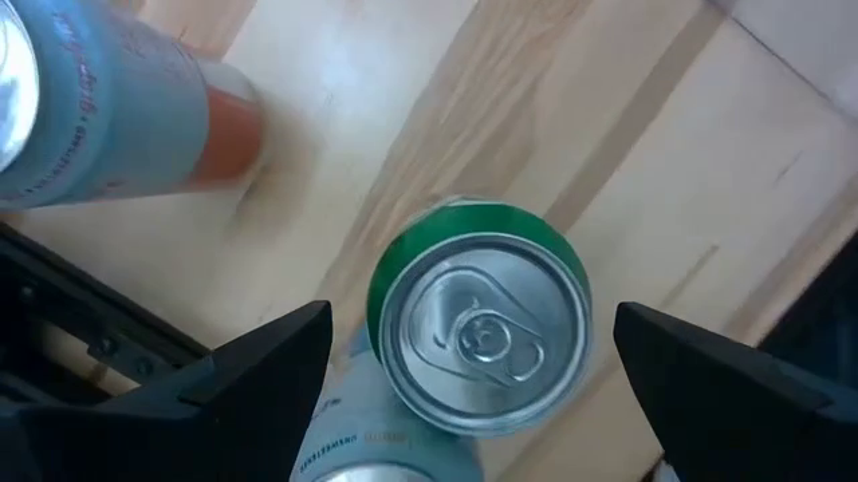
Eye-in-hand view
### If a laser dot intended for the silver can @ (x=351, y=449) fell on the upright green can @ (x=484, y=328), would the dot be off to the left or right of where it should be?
right

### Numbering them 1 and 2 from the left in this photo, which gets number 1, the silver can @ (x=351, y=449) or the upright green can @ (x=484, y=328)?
the silver can

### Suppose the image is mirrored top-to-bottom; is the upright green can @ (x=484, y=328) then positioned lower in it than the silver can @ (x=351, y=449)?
yes

